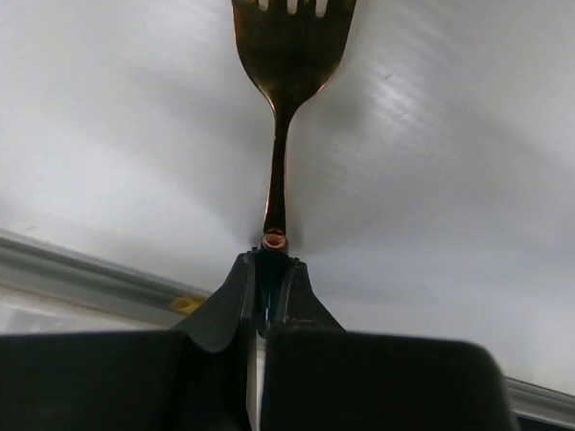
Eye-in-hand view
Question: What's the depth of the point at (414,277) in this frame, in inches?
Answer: Looks like 6.5 inches.

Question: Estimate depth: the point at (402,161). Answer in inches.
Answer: Approximately 4.5 inches.

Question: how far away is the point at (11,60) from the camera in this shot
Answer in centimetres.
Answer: About 9.6 centimetres.

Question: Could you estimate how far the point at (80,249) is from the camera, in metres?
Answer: It's roughly 0.164 metres from the lens.

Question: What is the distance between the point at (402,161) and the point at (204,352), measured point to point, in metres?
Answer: Straight line: 0.091 metres.

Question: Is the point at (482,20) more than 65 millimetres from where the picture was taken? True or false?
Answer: True

